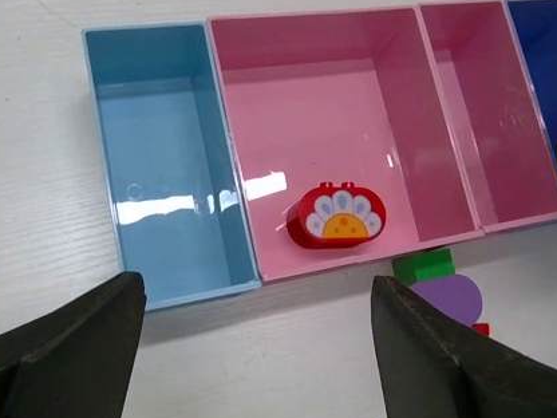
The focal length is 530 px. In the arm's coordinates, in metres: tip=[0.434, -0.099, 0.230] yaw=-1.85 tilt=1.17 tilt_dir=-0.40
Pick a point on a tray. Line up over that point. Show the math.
Tray: at (311, 22)
Going straight down, the gripper lands at: (183, 334)
Gap right in the picture ≈ 0.068 m
Gap up in the picture ≈ 0.203 m
Picture right, in the arm's axes = (cos(yaw), sin(yaw)) = (cos(-1.85), sin(-1.85)) = (-0.276, -0.961)
Picture up, in the arm's axes = (-sin(yaw), cos(yaw)) = (0.961, -0.276)
Move = gap right × picture right + gap up × picture up = 0.068 × (-0.276, -0.961) + 0.203 × (0.961, -0.276) = (0.176, -0.121) m
Target = tip + move = (0.434, -0.099) + (0.176, -0.121) = (0.610, -0.220) m
Distance to move = √(0.176² + (-0.121)²) = 0.214 m
Lined up before moving (within 0.02 m)? 0.214 ≥ 0.02, so no
